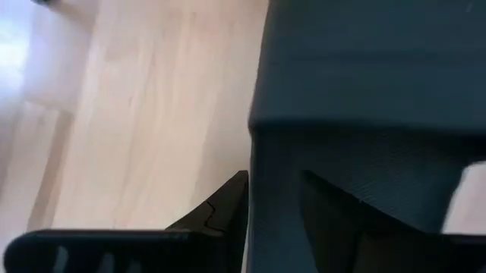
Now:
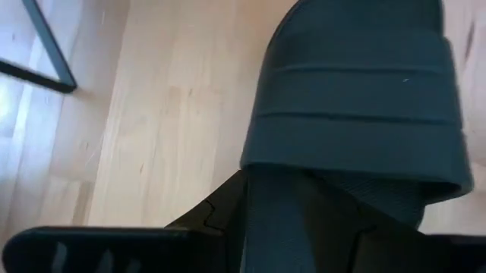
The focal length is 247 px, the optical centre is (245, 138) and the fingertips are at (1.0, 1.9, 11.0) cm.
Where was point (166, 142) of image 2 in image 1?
[161, 72]
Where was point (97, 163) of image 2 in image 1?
[79, 91]
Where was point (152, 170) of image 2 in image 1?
[142, 103]
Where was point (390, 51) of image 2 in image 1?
out of view
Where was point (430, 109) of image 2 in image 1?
out of view
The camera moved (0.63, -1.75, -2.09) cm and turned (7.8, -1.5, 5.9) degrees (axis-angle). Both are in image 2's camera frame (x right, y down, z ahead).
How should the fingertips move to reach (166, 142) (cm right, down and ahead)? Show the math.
Same point in image 1: (161, 72)
Lens distortion: small
Without the rotation = (161, 72) rotated by (-7.8, 1.5, -5.9) degrees = (166, 116)
Parallax in y = 116 - 142 = -26 px
Pixels from centre = 116 - 138 = -22 px
Depth = (focal length * move down - pixels from centre * move ahead) / parallax = (247 * (-1.75) - (-22) * (-2.09)) / (-26) = (-432.25 - 45.98) / (-26) = -478.23 / (-26) = 18.4 cm
Right of the camera = (x - centre x) * depth / focal length = (166 - 245) * 18.4 / 247 = -5.9 cm
Down from the camera = (y - centre y) * depth / focal length = (142 - 138) * 18.4 / 247 = 0.3 cm
From the fingertips = (right, down, depth) - fingertips = (-5.9, 0.3, 18.4) - (1.0, 1.9, 11.0) = (-6.9, -1.6, 7.4) cm
Would closing now pinch that exact spot? no
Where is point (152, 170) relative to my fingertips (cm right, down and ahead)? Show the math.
Same point in image 1: (142, 103)
Lens distortion: small
Without the rotation = (142, 103) rotated by (-7.8, 1.5, -5.9) degrees = (149, 147)
Parallax in y = 147 - 170 = -23 px
Pixels from centre = 147 - 138 = 9 px
Depth = (focal length * move down - pixels from centre * move ahead) / parallax = (247 * (-1.75) - 9 * (-2.09)) / (-23) = (-432.25 - (-18.81)) / (-23) = -413.44 / (-23) = 18.0 cm
Right of the camera = (x - centre x) * depth / focal length = (152 - 245) * 18.0 / 247 = -6.8 cm
Down from the camera = (y - centre y) * depth / focal length = (170 - 138) * 18.0 / 247 = 2.3 cm
From the fingertips = (right, down, depth) - fingertips = (-6.8, 2.3, 18.0) - (1.0, 1.9, 11.0) = (-7.8, 0.4, 7.0) cm
Would closing now pinch that exact spot? no
